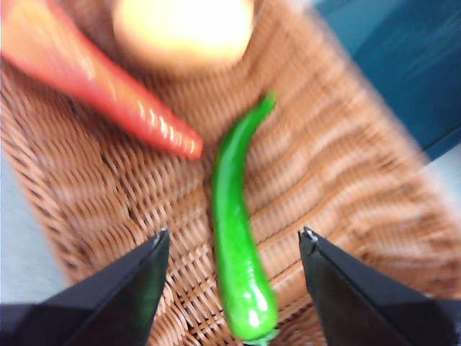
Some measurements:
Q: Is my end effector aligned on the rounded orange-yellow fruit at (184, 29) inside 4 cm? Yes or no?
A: No
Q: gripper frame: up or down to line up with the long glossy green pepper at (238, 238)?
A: Move the gripper down.
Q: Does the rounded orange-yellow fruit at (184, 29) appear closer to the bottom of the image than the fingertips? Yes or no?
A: No.
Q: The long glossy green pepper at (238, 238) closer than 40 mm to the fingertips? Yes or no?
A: No
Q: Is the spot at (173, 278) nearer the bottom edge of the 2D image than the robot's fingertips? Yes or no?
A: Yes.
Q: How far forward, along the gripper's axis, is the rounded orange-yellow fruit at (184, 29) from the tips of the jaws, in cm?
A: 10.8 cm along the approach axis.
